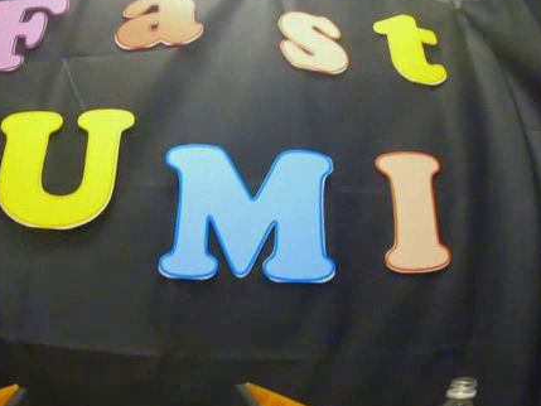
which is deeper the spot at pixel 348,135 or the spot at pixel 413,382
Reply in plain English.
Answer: Of the spot at pixel 348,135 and the spot at pixel 413,382, the one with the larger depth is the spot at pixel 348,135.
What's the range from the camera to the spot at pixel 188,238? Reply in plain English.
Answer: The z-distance from the camera to the spot at pixel 188,238 is 0.779 m.
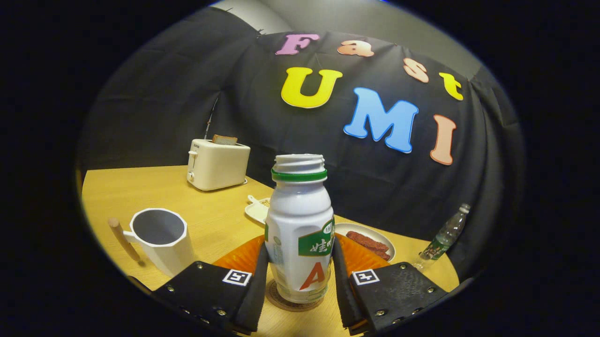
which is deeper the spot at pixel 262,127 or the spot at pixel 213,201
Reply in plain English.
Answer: Of the spot at pixel 262,127 and the spot at pixel 213,201, the one with the larger depth is the spot at pixel 262,127.
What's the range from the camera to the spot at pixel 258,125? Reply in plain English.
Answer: The z-distance from the camera to the spot at pixel 258,125 is 0.837 m.
